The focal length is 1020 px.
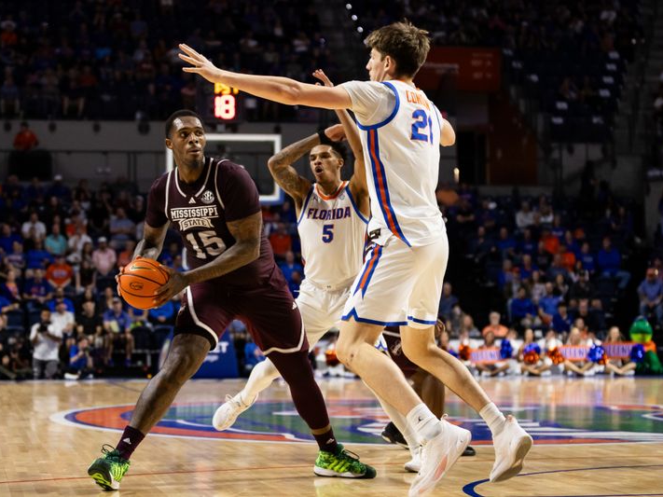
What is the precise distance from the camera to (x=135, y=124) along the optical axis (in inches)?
928

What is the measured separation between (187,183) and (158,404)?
1.33 metres

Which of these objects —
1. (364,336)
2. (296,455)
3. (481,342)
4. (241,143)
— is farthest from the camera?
(241,143)

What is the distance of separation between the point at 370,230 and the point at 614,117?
76.0 ft

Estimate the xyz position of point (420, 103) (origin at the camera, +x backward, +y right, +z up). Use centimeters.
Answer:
(-548, 47, 78)

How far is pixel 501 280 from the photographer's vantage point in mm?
21294

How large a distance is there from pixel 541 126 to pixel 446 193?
4960 mm

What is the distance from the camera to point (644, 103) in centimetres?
2717

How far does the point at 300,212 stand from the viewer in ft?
25.0

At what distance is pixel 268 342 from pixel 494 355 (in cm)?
1261

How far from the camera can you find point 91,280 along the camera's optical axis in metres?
18.7

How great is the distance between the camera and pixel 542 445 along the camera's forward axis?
7.55 m

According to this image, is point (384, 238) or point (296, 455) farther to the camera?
point (296, 455)

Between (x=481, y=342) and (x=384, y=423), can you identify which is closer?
(x=384, y=423)

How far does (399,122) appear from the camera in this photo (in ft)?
17.5

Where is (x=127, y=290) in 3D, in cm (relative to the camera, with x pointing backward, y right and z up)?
(-563, -113, -23)

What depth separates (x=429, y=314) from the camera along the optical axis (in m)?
5.58

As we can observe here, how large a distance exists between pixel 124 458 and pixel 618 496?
2.62 meters

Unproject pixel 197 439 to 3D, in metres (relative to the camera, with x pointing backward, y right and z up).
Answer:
(-7.93, -1.04, -1.49)

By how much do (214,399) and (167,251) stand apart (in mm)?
7751

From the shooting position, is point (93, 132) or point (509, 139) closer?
point (93, 132)

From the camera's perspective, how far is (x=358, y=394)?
13.2 metres

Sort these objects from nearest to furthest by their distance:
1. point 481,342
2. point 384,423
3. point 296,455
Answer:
point 296,455 < point 384,423 < point 481,342
